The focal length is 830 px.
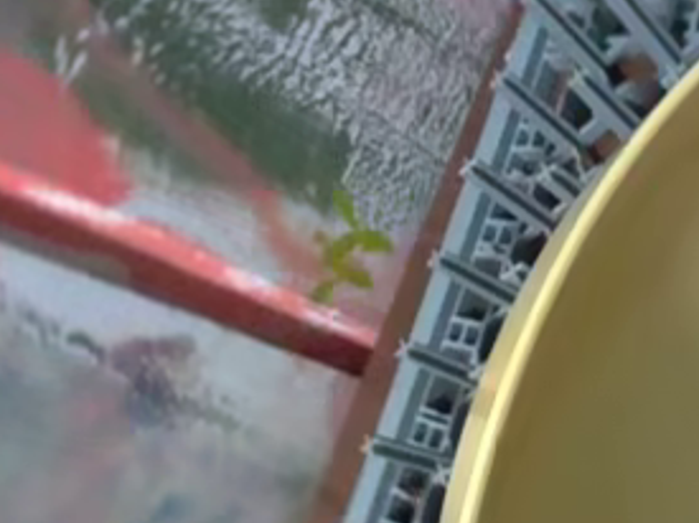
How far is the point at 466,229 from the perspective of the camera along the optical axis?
52.3 centimetres

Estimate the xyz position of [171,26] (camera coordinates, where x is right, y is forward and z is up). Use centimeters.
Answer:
(-9.7, 47.6, 12.9)

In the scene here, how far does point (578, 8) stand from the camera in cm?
52.2

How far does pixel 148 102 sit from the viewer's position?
1.563 ft

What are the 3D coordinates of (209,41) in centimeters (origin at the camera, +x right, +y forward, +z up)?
(-7.9, 49.1, 12.5)

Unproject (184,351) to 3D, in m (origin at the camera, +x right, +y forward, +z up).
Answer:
(-0.101, 0.517, -0.056)

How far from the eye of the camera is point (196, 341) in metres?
0.52

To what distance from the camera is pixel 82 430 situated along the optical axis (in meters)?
0.48

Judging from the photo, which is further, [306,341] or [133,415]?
[306,341]

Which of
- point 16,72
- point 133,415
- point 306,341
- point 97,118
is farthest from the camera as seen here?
point 306,341

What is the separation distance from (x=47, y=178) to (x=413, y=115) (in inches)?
9.97

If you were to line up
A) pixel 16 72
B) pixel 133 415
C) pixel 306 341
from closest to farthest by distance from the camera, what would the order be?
pixel 16 72
pixel 133 415
pixel 306 341

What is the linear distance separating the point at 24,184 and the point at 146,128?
0.07 metres

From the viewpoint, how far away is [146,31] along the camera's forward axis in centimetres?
46.8

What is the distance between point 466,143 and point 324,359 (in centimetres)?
19.0

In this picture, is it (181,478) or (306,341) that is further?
(306,341)

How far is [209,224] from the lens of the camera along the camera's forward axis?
514 mm

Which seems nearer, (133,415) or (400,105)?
(133,415)

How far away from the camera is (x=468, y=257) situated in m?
0.52

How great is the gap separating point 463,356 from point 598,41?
213 millimetres

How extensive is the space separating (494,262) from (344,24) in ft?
0.59

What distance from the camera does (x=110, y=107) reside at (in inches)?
18.29

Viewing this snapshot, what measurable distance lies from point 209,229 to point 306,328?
0.10 m
